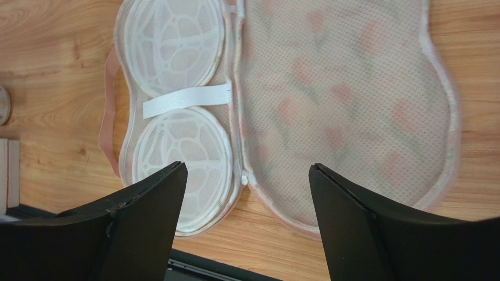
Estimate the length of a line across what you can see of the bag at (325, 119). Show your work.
Real size ~ 43.5 cm
Endpoints: (103, 119), (459, 119)
Size in pixels = 459 - 103 = 356 px
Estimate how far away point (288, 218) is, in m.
0.256
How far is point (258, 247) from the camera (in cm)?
28.1
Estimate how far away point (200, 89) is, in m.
0.291
